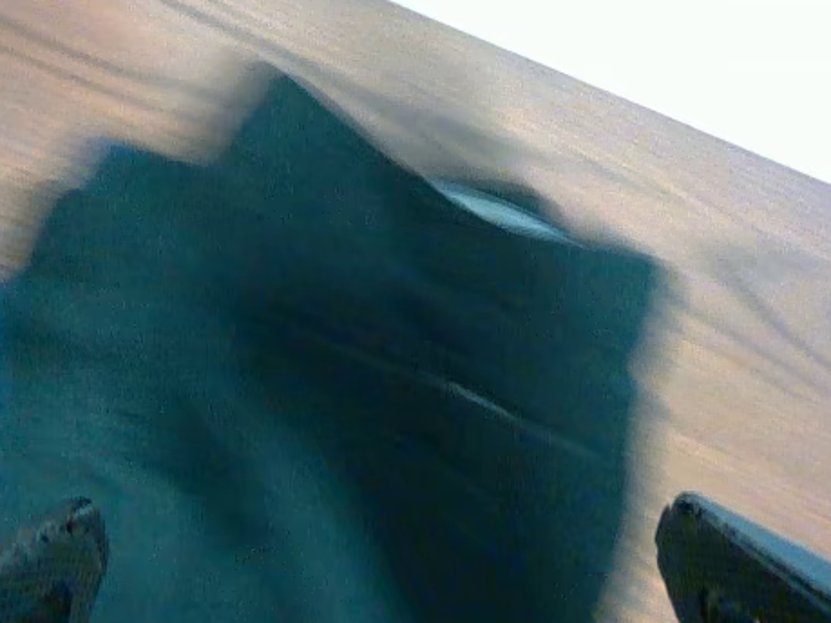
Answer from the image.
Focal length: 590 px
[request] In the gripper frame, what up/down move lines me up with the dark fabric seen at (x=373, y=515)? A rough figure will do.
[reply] Go 4 in down.
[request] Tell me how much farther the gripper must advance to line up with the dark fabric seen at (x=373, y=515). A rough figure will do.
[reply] 4 in more.
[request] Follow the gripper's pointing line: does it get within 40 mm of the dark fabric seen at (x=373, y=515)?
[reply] Nope.
